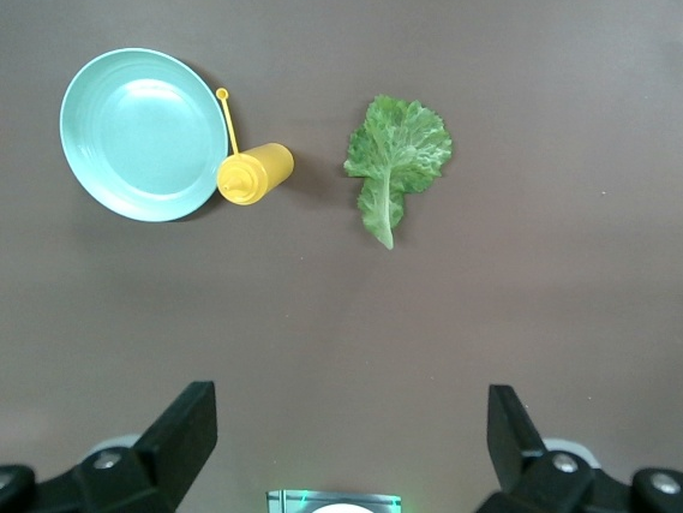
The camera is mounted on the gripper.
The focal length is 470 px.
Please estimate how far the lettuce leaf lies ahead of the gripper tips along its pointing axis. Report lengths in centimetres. 38.8
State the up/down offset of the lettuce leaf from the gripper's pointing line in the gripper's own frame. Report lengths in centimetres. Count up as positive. 8.8
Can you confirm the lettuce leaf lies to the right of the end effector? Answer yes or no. Yes
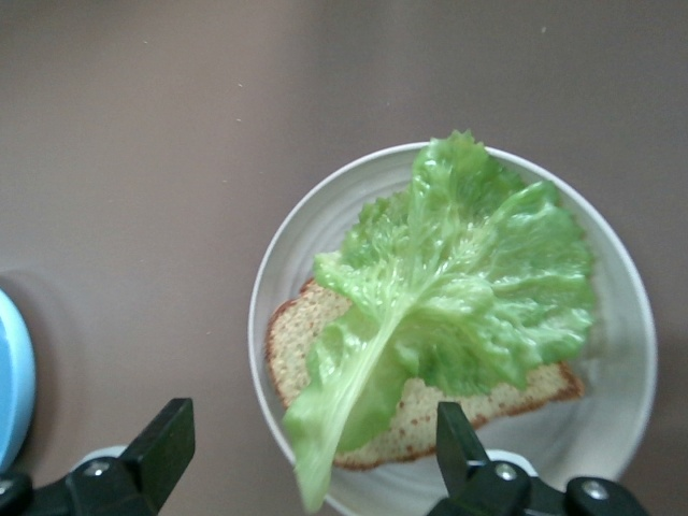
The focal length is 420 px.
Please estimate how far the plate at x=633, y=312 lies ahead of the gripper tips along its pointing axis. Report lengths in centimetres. 1.5
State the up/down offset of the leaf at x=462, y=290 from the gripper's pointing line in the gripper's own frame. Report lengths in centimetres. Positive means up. 4.3
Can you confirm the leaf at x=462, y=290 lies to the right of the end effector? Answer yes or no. Yes
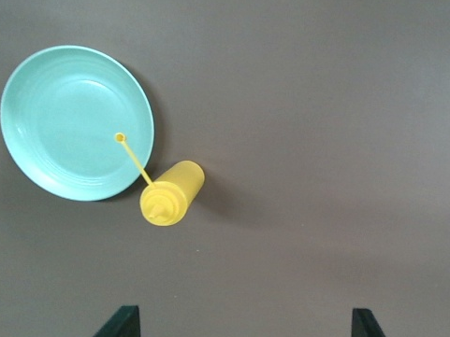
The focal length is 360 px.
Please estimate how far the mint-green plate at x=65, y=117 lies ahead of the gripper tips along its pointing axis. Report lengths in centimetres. 33.6
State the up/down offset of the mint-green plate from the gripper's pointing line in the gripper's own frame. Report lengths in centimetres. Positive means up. 11.3
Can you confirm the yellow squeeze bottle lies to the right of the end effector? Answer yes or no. No
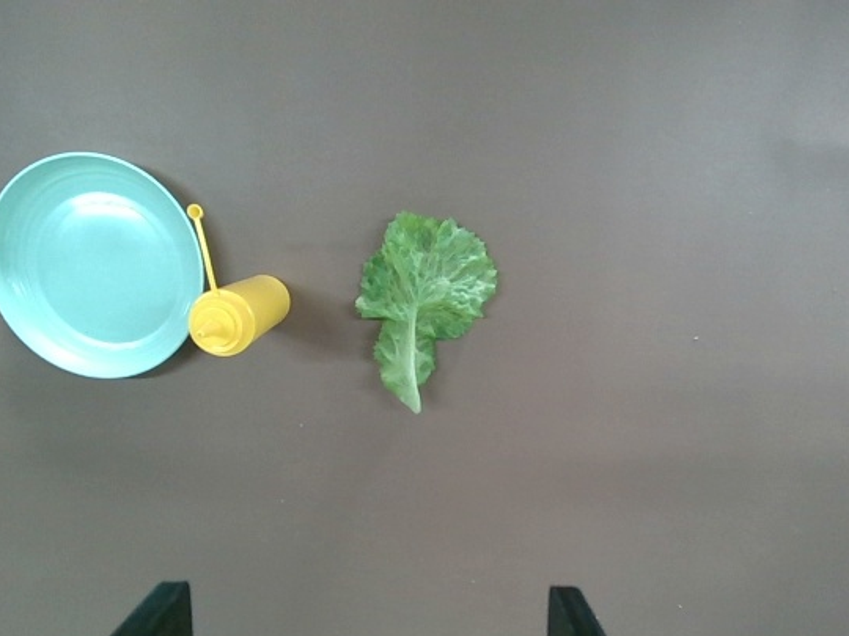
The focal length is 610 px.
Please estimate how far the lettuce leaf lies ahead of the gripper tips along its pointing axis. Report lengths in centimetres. 38.8
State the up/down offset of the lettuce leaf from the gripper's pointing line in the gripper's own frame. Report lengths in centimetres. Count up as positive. 8.7
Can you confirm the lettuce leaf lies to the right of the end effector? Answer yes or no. Yes
